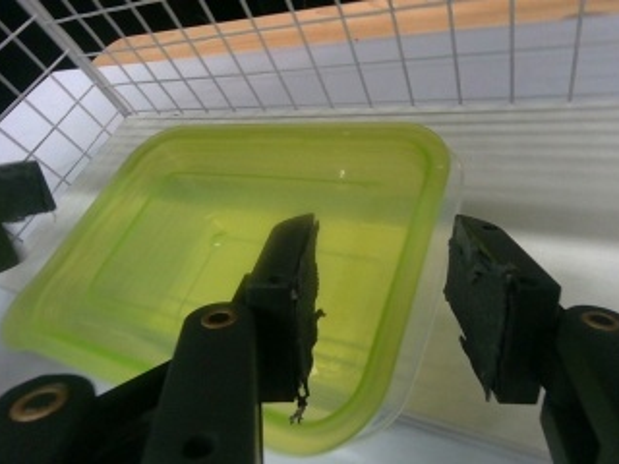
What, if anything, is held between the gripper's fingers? Nothing appears to be gripped, though the fingers are over the edge of a plastic container.
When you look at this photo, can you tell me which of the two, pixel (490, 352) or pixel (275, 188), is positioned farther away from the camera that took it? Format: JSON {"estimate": "pixel (275, 188)"}
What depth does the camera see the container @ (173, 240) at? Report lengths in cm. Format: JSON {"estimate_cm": 22.5}
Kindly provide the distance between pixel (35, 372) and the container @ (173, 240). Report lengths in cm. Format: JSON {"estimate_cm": 10.7}
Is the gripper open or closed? The gripper is open, with a wide gap between its fingers.
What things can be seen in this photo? There are black gripper fingers, a plastic container with a translucent green lid, white wire mesh, and a pale surface underneath.
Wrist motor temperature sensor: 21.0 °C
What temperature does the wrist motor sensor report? 21.0 °C
